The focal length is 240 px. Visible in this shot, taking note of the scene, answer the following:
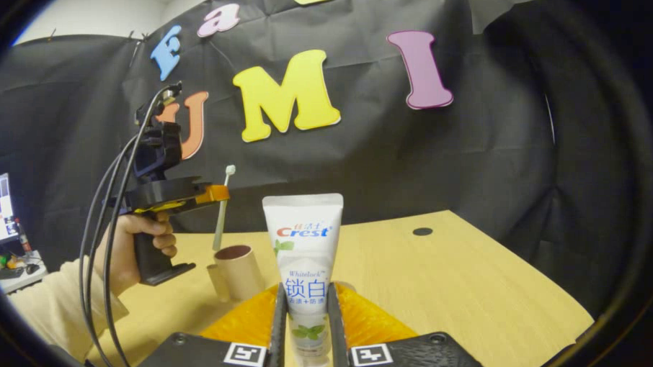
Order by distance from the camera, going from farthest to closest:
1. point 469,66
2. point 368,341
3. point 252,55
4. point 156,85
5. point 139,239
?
point 156,85
point 252,55
point 469,66
point 139,239
point 368,341

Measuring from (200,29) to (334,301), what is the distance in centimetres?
135.1

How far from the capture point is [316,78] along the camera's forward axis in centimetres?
69.8

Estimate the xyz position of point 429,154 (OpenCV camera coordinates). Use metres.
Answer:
(0.314, -0.100, 0.649)

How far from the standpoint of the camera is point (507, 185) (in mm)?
570

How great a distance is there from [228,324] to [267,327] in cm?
1.9

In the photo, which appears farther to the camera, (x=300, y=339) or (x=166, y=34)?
(x=166, y=34)

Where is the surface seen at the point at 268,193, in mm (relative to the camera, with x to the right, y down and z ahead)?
(-196, 38, 765)

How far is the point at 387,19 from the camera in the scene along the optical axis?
0.594 m

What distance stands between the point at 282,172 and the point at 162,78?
0.918 metres

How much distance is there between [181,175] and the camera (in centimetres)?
82.7

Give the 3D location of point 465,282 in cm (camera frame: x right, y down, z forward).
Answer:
(23.3, 18.4, 29.8)

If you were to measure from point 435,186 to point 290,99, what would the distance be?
57.6 centimetres

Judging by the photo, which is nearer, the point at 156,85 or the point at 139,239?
the point at 139,239

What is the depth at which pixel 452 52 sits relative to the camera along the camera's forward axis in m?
0.539

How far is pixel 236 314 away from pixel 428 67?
769 millimetres

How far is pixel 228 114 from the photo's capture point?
78.6 centimetres

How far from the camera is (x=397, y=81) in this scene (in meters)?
0.615

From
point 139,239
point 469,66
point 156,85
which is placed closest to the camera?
point 139,239

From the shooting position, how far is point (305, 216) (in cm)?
11.6

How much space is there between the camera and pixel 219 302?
1.098 feet

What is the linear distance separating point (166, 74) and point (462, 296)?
144.2cm

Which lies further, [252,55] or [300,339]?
[252,55]
